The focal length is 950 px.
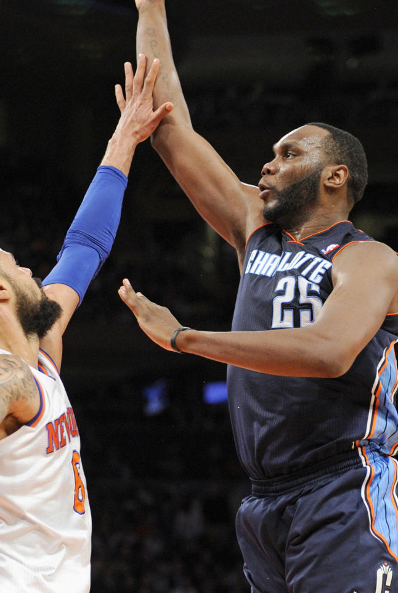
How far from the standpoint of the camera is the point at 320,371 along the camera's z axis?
280cm

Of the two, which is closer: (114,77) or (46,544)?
(46,544)

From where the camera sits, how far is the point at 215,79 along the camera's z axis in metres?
21.2

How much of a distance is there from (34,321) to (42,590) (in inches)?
33.7

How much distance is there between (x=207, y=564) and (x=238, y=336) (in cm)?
1235

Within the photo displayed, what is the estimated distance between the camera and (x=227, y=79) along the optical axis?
21239mm

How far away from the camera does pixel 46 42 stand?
18.5 meters

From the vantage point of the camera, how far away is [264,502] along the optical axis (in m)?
3.11

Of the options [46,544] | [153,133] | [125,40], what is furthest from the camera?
[125,40]

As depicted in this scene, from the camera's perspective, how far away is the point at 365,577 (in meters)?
2.85

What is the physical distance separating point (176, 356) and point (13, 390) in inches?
587

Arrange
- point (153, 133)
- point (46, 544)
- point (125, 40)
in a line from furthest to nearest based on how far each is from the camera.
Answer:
point (125, 40) → point (153, 133) → point (46, 544)

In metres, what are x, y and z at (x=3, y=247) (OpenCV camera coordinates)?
(-3.49, -0.88, 16.93)

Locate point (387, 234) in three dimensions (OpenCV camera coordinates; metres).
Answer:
(3.94, -1.30, 20.08)

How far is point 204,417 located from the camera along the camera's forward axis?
1789cm

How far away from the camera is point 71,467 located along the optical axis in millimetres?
2977

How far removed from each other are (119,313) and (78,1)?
586cm

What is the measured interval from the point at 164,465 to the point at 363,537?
46.1ft

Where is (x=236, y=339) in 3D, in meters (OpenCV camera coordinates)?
(0.11, 0.13, 2.84)

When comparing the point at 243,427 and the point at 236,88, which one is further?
the point at 236,88

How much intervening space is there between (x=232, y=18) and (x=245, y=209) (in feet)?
50.2

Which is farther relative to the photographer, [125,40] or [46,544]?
[125,40]

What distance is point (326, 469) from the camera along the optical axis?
3031 mm
